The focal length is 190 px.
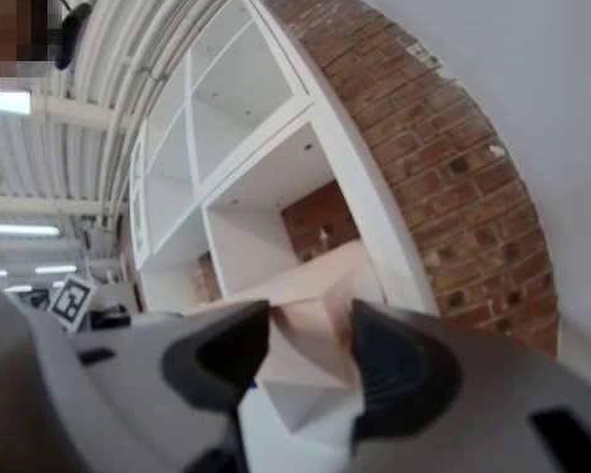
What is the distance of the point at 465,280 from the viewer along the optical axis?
1.139ft

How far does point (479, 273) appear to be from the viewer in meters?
0.328

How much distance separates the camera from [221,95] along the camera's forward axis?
42.5 cm

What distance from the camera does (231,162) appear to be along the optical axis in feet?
0.940

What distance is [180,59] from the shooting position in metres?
0.928

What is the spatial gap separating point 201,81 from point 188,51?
30.3 cm

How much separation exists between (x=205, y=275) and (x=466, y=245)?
111.0cm

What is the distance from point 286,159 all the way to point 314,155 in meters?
0.050

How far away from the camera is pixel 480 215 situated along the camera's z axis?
12.48 inches

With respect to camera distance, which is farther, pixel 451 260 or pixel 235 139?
pixel 235 139

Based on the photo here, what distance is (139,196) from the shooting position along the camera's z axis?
67.8cm

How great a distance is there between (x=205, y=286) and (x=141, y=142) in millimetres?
795

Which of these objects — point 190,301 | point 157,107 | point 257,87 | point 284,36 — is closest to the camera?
point 284,36

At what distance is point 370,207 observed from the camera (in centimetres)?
17.0

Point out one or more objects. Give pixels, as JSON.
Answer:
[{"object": "box", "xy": [311, 326]}]

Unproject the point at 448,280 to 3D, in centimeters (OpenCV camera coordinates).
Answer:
(36.1, 11.5, 37.1)

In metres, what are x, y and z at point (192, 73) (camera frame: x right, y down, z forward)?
(-0.331, -0.490, 0.415)

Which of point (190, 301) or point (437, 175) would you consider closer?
point (437, 175)
